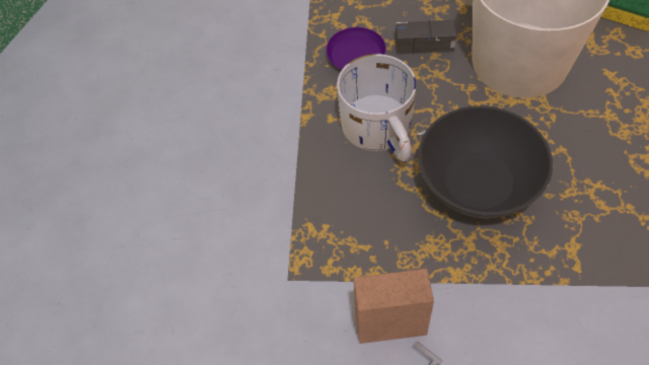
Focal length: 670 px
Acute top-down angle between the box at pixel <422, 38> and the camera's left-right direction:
0 degrees
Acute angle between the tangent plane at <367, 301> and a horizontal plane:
0 degrees
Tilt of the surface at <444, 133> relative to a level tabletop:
62 degrees
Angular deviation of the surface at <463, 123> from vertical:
26 degrees
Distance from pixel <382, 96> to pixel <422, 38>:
81 mm
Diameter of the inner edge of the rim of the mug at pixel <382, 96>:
73 mm
